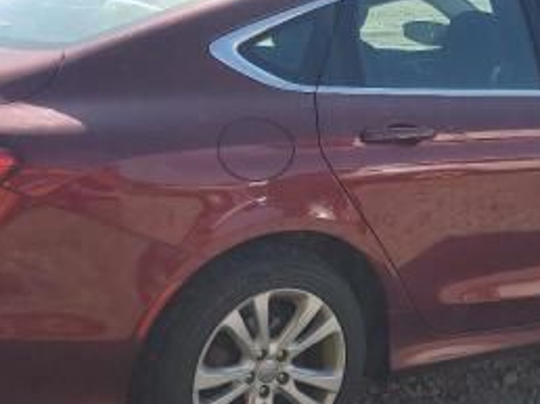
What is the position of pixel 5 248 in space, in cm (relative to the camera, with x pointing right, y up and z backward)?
(-67, -12, -298)

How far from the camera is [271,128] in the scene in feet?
11.0

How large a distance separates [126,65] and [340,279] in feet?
2.94

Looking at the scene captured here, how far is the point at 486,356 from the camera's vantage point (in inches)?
154

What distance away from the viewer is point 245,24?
3.46m

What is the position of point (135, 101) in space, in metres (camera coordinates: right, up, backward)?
(-0.36, 0.27, -3.19)

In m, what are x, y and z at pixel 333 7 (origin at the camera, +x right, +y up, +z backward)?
(0.20, 0.60, -3.63)

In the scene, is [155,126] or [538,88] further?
[538,88]

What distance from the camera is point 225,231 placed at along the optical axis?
322 cm

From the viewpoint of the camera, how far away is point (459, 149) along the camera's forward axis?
3.68 metres

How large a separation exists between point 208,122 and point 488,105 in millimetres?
1053

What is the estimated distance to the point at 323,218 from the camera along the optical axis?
134 inches

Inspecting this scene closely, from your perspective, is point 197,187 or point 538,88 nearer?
point 197,187

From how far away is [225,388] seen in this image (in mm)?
3392

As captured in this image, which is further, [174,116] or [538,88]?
[538,88]

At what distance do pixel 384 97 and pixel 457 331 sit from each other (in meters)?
0.83

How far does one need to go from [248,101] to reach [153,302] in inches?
25.0

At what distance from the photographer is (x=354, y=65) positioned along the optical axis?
11.9 feet

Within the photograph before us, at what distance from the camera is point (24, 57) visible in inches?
130

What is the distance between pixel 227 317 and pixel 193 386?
8.4 inches

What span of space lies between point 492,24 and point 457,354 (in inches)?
45.3
